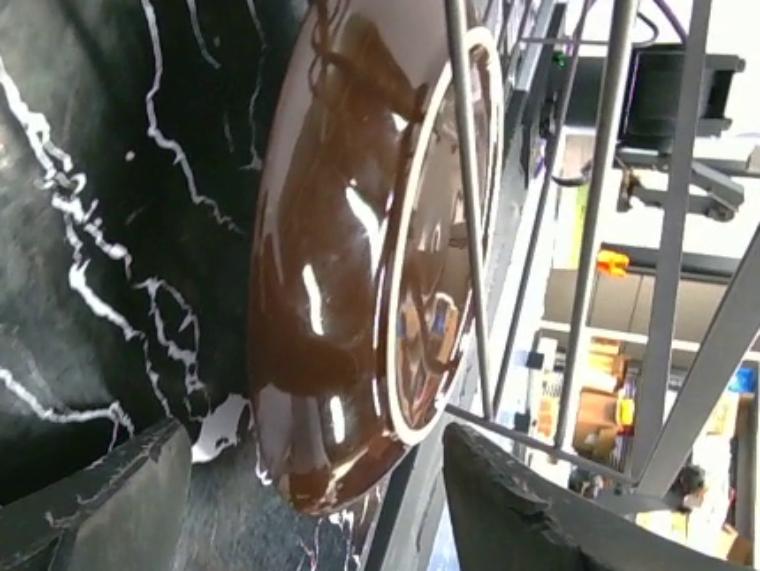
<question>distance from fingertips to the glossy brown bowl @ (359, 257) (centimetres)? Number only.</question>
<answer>4.2</answer>
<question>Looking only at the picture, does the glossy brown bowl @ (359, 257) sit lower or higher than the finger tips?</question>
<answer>higher</answer>
